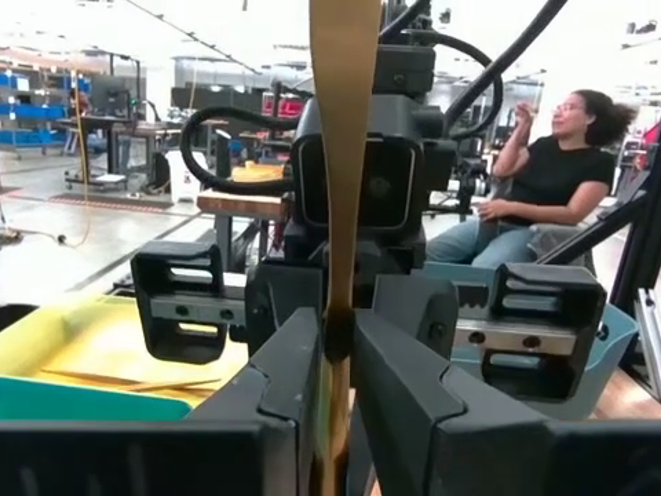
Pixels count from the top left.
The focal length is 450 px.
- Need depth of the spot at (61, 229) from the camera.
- 389 centimeters
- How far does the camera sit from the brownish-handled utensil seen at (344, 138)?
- 9 centimeters
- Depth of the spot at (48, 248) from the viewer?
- 339 centimeters
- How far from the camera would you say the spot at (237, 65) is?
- 512 centimeters
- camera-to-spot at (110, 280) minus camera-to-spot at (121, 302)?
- 240 centimeters
